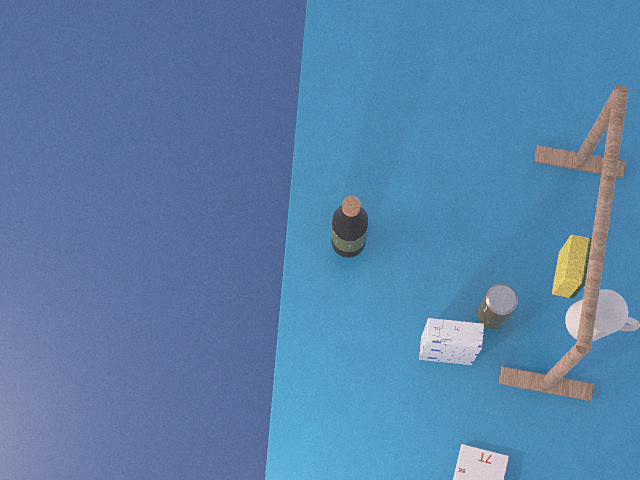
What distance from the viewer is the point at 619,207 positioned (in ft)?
8.19

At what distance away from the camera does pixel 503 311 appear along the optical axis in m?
2.31

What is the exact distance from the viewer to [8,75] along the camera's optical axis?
3.21m

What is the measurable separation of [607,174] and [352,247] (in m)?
0.48

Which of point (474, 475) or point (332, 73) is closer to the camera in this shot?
point (474, 475)

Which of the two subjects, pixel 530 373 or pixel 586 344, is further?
pixel 530 373

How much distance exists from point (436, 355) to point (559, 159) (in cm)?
43.2

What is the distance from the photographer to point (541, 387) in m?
2.40

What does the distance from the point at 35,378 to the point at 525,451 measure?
45.63 inches

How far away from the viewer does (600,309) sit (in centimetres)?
212.2

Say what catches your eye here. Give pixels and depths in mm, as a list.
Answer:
- mug (605, 315): 2121 mm
- can (497, 306): 2313 mm

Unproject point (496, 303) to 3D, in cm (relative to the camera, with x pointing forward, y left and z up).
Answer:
(231.5, -29.1, -10.5)

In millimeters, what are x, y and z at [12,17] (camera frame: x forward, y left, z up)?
(3243, 710, 513)

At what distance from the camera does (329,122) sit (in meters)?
2.54

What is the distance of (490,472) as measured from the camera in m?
2.35

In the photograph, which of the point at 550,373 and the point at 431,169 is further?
the point at 431,169

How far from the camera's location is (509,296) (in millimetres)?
2318
